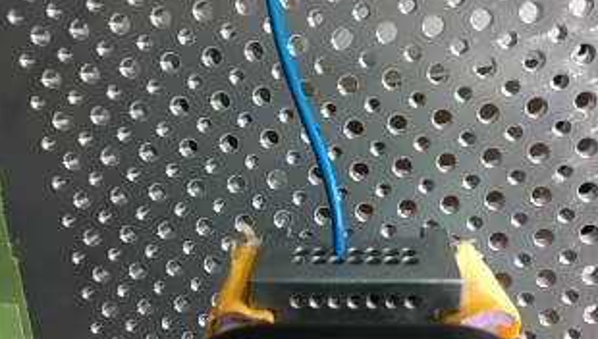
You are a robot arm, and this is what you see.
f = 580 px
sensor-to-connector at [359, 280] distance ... 10.6 centimetres.
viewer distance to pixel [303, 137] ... 27.1 centimetres.
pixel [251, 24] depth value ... 26.2 centimetres.
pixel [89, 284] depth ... 31.1 centimetres.
